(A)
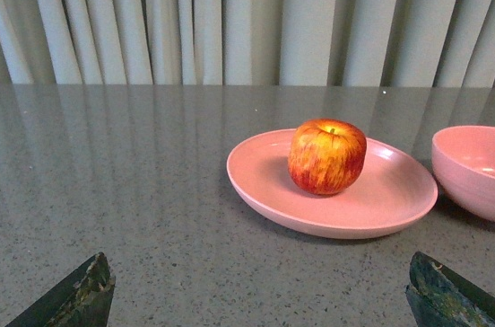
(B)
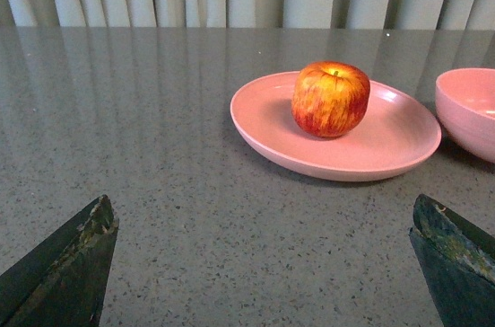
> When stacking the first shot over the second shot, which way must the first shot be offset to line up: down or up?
Up
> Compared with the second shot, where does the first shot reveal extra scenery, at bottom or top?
Top
